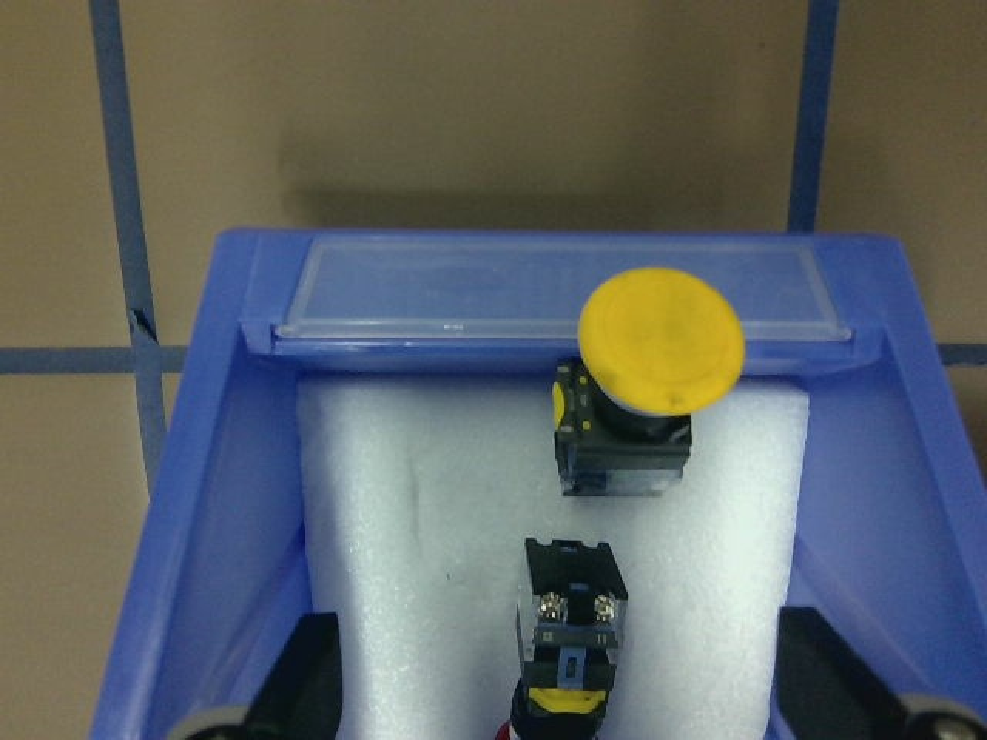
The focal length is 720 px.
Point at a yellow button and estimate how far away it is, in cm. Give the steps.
Pixel: (659, 335)
Edge pixels: (579, 341), (744, 341)
Span in pixels = 744 − 579 = 165 px
Physical span ≈ 3.7 cm
Distance from the camera = focal length × physical span ÷ span in pixels = 720 × 3.7 ÷ 165 = 16.1 cm
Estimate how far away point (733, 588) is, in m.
0.255
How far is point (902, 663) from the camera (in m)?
0.187
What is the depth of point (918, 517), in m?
0.180
